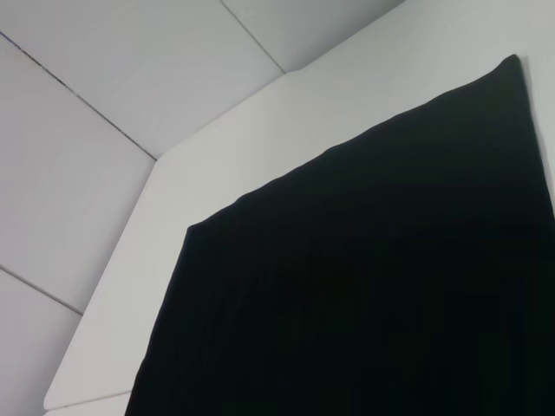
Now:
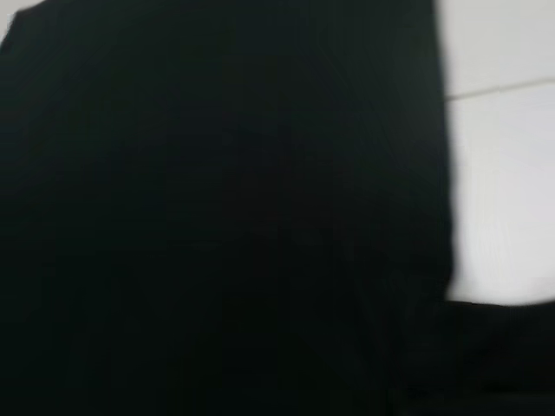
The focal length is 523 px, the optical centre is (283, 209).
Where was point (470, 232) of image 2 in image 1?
out of view
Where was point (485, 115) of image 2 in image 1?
out of view
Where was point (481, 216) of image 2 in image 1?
out of view
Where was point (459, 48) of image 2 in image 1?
out of view
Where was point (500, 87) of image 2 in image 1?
out of view
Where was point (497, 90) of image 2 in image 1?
out of view
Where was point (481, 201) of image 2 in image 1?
out of view
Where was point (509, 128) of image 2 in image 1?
out of view
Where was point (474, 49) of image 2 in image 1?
out of view
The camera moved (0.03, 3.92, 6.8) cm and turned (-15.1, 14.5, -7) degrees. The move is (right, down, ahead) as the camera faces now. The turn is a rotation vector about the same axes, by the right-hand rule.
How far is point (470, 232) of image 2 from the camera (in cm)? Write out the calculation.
Match in image 1: out of view, so can't triangulate
Depth by eye ≈ 27.8 cm
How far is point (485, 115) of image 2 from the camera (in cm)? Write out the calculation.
Match in image 1: out of view, so can't triangulate
Depth by eye ≈ 30.8 cm
